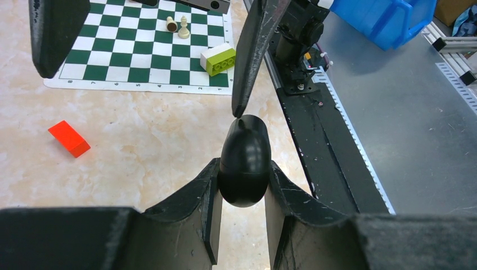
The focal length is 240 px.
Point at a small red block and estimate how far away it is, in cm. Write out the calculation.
Position in the image: (69, 138)
Endpoints: (55, 124), (83, 152)
Size in the image = sqrt((83 - 55)^2 + (152 - 124)^2) = 40 px
Physical size ≈ 5.6 cm
Distance = focal length * physical size / size in the image = 240 * 5.6 / 40 = 33.6 cm
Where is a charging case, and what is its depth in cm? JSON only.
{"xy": [243, 160], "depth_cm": 10.6}
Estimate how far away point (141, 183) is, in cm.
35.5
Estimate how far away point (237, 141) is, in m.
0.110
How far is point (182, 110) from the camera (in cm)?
43.1
